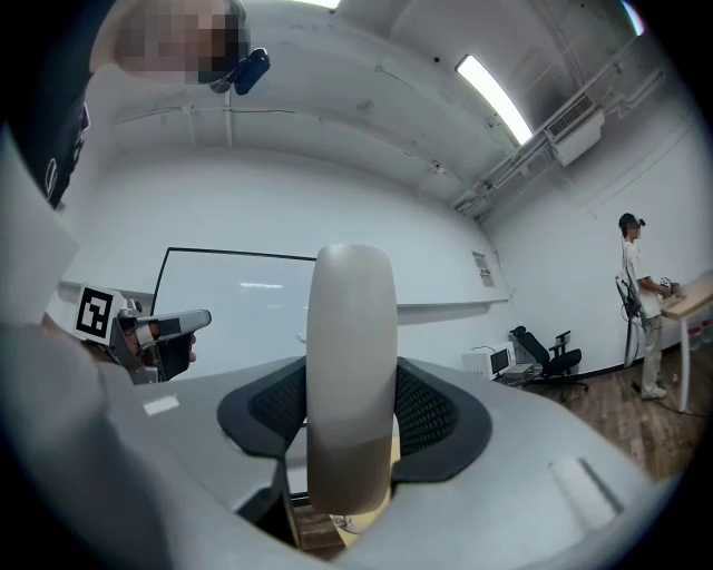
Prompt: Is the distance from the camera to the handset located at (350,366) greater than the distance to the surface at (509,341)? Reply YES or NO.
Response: NO

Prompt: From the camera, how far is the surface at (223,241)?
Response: approx. 0.91 m

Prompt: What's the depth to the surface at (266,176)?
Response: approx. 1.29 m

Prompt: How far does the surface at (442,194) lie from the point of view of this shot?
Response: approx. 2.28 m

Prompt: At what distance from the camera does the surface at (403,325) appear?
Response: approx. 1.45 m

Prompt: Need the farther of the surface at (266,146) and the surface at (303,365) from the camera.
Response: the surface at (266,146)

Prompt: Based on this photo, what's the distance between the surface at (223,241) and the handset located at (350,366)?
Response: approx. 1.23 m

